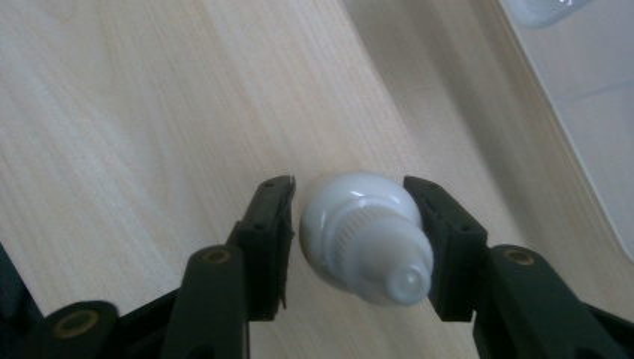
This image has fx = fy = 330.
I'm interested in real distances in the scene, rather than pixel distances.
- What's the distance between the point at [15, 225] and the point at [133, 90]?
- 6.6 cm.
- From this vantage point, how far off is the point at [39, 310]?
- 12.2 cm.
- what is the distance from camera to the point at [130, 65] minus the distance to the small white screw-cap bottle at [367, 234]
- 4.9 cm.
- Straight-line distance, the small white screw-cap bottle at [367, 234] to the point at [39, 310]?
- 13.2 cm.
